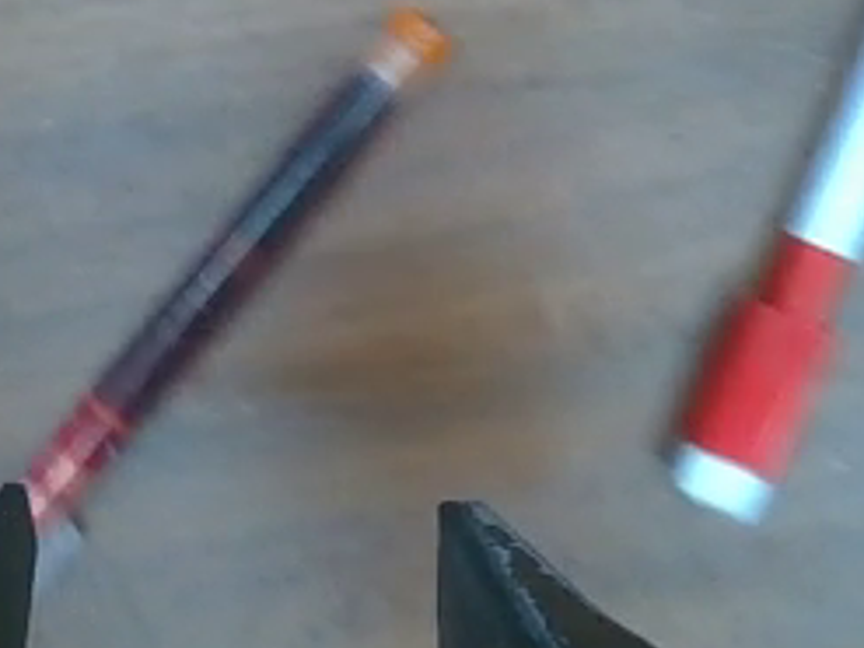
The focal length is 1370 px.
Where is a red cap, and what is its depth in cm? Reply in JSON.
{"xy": [753, 394], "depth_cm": 19.5}
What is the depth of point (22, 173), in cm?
21.5
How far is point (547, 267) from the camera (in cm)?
20.7
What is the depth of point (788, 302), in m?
0.19
